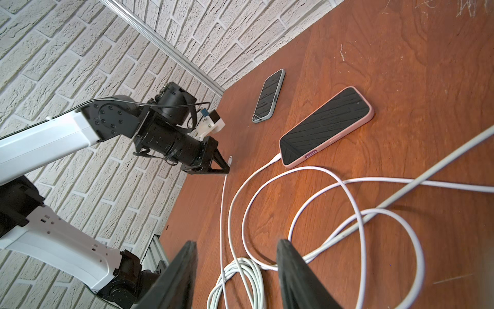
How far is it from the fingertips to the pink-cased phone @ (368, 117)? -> 9.7in
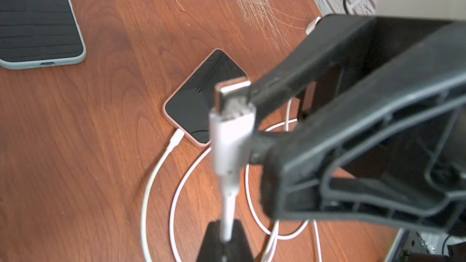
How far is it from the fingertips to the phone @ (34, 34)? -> 10.2in
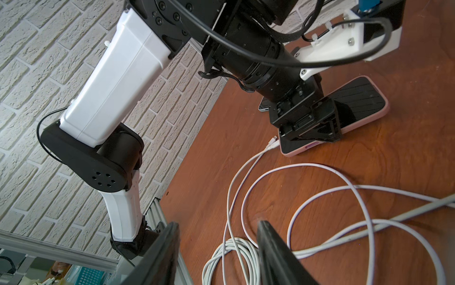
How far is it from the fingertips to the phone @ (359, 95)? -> 10.8in
